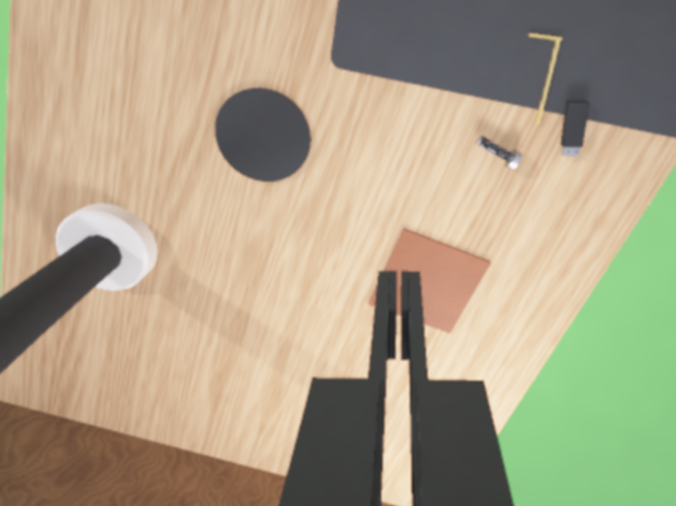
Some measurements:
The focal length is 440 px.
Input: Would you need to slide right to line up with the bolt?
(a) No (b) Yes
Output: (b) Yes
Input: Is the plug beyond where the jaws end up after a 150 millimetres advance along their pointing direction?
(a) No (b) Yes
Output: (b) Yes
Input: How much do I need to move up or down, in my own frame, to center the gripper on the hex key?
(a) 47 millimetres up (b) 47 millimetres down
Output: (a) 47 millimetres up
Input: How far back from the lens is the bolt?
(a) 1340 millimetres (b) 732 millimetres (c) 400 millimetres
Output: (c) 400 millimetres
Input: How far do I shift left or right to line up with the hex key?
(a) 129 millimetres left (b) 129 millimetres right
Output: (b) 129 millimetres right
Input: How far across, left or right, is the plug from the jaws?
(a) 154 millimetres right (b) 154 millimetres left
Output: (a) 154 millimetres right
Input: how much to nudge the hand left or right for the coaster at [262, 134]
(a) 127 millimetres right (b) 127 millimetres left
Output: (b) 127 millimetres left
